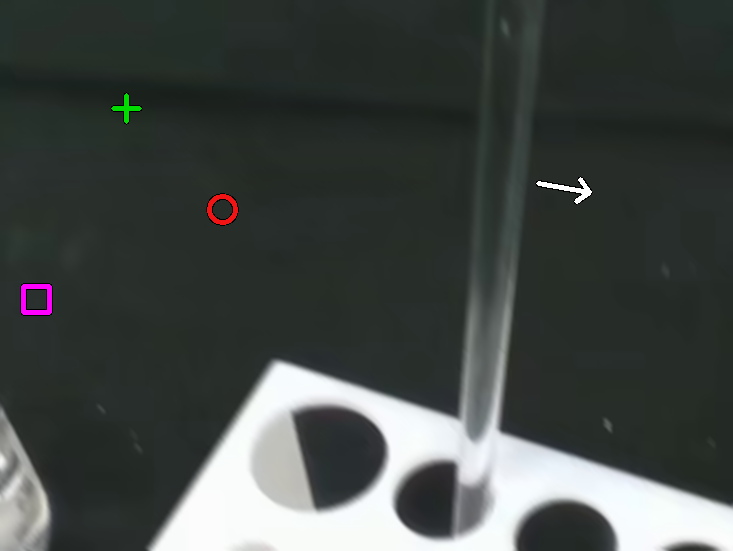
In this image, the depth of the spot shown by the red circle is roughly 48.6 cm.
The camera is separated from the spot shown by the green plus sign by 52.8 cm.
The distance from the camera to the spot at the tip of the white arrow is 47.5 cm.
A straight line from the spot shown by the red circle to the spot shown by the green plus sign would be 7.2 cm long.
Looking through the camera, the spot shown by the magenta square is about 46.4 cm away.
